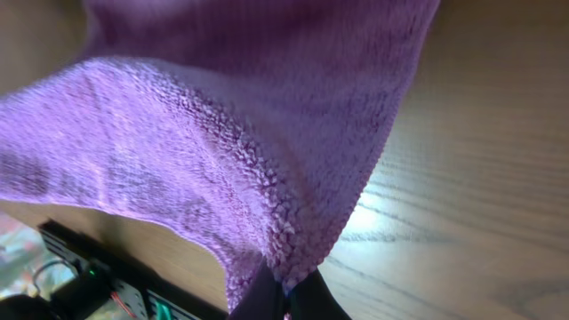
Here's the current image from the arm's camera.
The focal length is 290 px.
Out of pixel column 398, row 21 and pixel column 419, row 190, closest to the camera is pixel column 398, row 21.
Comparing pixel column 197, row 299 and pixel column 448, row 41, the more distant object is pixel column 197, row 299.
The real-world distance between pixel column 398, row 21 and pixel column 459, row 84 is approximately 5 cm.
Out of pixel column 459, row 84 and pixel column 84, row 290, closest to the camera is pixel column 459, row 84.
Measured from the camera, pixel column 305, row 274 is 8 cm away.
